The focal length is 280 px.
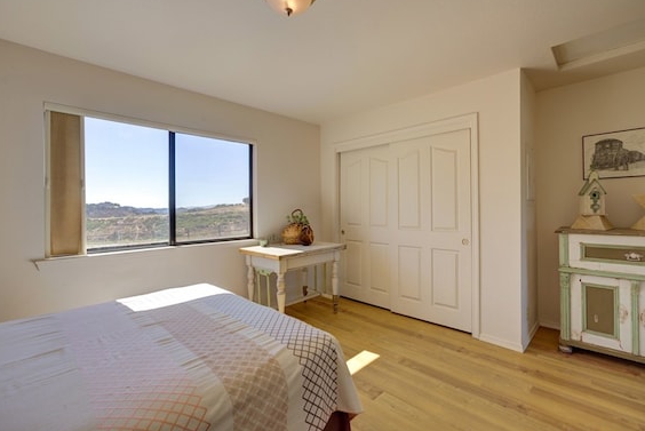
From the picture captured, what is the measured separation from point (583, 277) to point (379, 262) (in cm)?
191

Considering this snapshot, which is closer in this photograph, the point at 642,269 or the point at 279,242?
the point at 642,269

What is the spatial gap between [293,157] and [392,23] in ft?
7.19

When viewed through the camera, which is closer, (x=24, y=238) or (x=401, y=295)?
(x=24, y=238)

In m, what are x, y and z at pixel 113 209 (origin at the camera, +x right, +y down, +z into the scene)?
(-1.78, -0.05, 2.49)

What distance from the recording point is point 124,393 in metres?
0.94

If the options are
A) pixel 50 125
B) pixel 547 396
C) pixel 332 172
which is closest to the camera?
pixel 547 396

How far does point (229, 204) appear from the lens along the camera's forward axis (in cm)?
326

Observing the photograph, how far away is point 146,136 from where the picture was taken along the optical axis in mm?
2675

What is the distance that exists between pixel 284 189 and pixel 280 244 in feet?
2.34

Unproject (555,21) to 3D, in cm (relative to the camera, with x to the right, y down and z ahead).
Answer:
(149, -124, 171)

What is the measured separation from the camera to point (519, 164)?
92.1 inches

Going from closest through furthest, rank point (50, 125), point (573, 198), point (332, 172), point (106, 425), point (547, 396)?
1. point (106, 425)
2. point (547, 396)
3. point (50, 125)
4. point (573, 198)
5. point (332, 172)

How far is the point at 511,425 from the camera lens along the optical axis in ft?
5.21

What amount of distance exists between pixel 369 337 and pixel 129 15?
120 inches

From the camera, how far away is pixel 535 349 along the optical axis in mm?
2411

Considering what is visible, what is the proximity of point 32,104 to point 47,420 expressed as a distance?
7.48 feet

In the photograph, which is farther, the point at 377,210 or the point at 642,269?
the point at 377,210

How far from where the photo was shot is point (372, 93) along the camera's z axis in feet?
9.53

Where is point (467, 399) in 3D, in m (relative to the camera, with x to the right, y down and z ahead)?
(0.94, 1.19, 1.82)

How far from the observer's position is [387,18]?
1718mm

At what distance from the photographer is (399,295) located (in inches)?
129

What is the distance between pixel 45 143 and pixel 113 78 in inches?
29.1
